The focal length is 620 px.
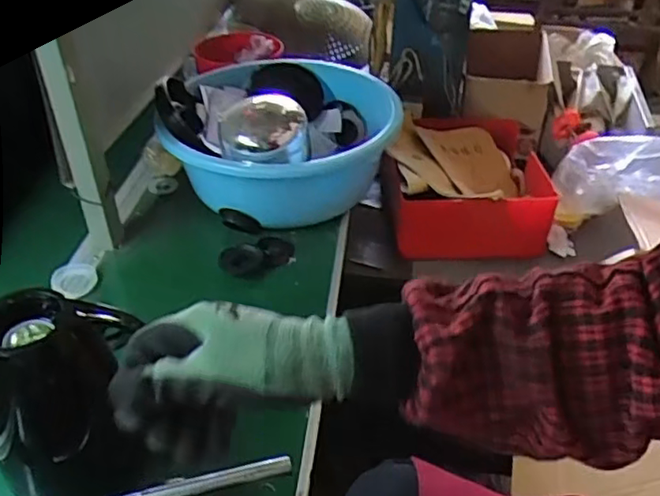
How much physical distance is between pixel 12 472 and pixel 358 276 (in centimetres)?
63.8

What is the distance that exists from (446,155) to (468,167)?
0.07 meters

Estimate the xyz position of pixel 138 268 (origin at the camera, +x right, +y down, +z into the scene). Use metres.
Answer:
(-0.262, 0.029, 0.850)

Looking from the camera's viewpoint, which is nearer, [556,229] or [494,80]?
[556,229]

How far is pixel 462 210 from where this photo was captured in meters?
1.13

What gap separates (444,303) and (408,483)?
272mm

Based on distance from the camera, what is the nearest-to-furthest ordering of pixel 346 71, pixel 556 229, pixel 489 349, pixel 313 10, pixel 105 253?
pixel 489 349
pixel 105 253
pixel 346 71
pixel 313 10
pixel 556 229

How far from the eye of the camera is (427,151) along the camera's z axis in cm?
122.8

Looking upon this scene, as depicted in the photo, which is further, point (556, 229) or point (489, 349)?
point (556, 229)

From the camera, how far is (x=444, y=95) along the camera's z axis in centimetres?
137.2

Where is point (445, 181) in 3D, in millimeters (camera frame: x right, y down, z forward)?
(211, -122, 1133)

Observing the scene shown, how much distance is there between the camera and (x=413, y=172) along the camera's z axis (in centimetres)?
108.7

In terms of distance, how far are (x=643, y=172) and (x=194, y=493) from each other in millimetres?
1252

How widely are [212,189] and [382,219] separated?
47.6cm

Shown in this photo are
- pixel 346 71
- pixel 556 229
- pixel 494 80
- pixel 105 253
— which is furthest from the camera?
pixel 494 80

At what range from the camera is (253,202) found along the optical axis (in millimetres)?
839

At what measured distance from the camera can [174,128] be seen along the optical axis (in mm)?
779

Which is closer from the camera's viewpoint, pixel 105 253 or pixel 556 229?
pixel 105 253

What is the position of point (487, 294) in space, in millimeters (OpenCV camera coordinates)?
(90, 27, 357)

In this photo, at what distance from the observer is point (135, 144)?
806mm

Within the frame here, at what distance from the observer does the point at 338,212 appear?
3.143 ft

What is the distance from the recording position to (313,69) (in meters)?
1.01

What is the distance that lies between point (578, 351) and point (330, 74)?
2.531ft
